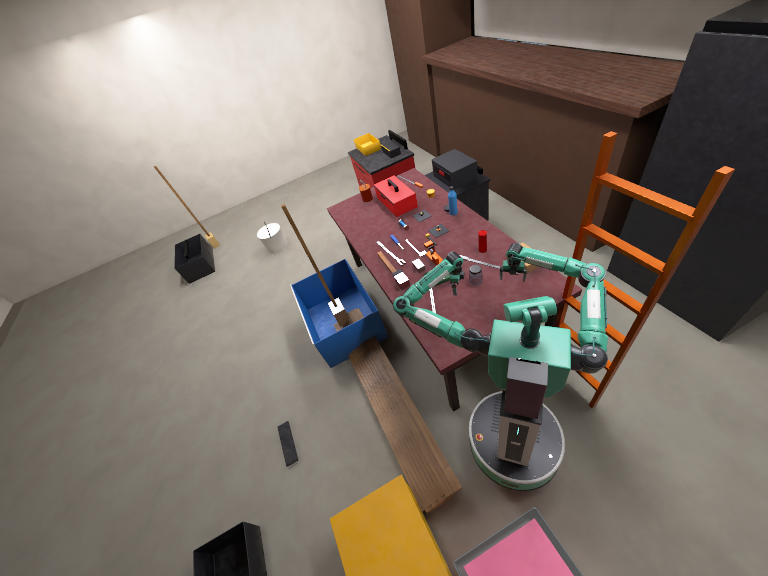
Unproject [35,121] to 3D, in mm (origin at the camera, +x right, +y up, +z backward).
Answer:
(-4355, 2081, -4114)

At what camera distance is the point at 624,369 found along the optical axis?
2.485 meters

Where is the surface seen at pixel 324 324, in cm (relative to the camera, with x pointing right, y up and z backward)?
(-62.3, -38.2, -344.8)

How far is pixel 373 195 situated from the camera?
3387mm

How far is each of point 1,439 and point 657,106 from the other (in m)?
6.595

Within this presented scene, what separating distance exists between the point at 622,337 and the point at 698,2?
2.499 metres

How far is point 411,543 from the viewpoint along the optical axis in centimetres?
178.0

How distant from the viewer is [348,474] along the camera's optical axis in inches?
95.71

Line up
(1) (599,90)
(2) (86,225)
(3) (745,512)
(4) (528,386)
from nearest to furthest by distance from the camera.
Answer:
(4) (528,386) → (3) (745,512) → (1) (599,90) → (2) (86,225)

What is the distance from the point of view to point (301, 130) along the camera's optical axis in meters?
5.480

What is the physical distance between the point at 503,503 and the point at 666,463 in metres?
1.040

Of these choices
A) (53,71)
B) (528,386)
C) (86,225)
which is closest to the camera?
(528,386)

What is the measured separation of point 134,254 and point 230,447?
4285 mm

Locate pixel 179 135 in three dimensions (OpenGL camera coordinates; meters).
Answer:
(-2.994, 2.233, -4.820)

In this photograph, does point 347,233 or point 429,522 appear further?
point 347,233

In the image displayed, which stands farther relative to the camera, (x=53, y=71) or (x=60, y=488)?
(x=53, y=71)

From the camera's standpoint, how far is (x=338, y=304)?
3.219 m

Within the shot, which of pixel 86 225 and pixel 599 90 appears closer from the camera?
pixel 599 90

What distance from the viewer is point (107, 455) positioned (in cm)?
299.9

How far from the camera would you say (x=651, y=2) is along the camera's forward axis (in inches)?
100.04

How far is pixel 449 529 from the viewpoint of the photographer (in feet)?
6.829

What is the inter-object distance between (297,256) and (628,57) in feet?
12.795

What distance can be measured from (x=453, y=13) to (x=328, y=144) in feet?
8.745
